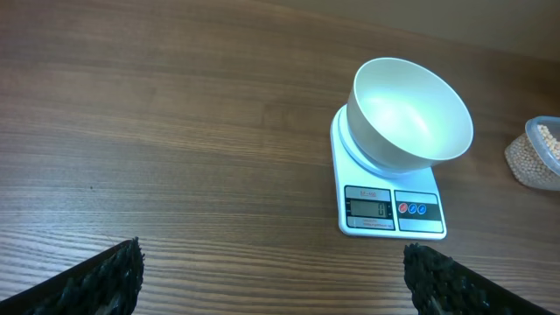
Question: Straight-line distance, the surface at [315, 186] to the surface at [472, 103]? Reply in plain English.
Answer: Straight-line distance, the surface at [315, 186] to the surface at [472, 103]: 15.9 inches.

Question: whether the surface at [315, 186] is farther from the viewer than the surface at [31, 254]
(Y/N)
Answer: Y

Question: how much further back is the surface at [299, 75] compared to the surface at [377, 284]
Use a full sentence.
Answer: The extra depth of the surface at [299, 75] over the surface at [377, 284] is 6.2 inches.

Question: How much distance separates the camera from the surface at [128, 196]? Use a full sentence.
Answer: Seen from the camera, the surface at [128, 196] lies at a depth of 12.9 inches.

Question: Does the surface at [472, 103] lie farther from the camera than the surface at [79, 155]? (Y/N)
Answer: Y

